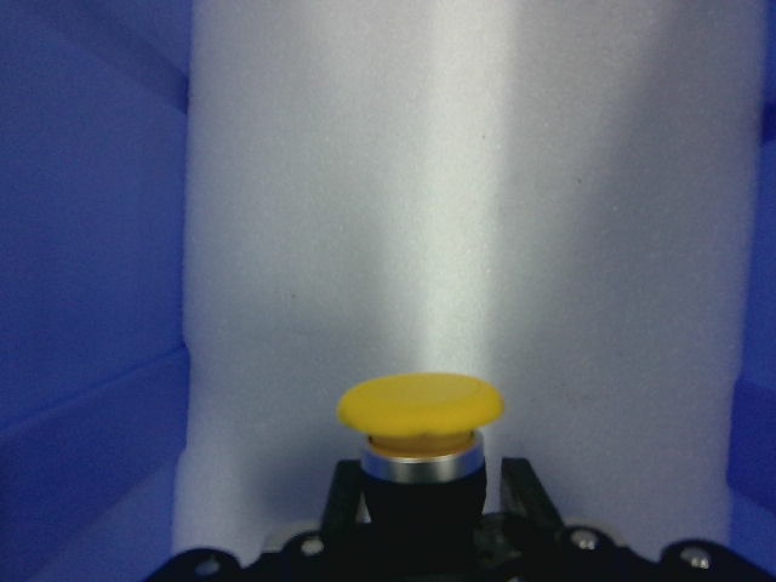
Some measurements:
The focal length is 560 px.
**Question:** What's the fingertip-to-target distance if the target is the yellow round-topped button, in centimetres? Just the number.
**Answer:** 3.2

